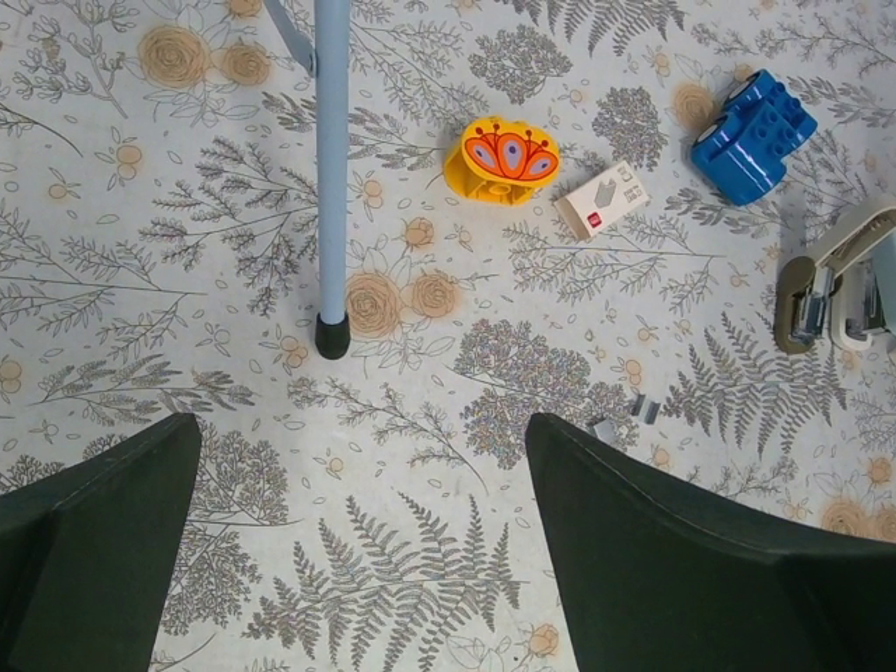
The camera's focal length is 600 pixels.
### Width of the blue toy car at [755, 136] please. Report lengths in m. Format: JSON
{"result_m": 0.059}

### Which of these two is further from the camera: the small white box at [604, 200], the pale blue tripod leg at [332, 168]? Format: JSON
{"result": "small white box"}

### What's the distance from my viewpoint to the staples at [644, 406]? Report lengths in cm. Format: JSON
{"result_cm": 38.9}

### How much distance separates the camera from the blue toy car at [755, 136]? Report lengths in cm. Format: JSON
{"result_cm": 39.2}

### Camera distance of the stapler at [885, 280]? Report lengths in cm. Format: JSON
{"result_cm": 40.0}

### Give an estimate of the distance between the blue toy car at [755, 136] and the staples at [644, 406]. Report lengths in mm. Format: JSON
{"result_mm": 192}

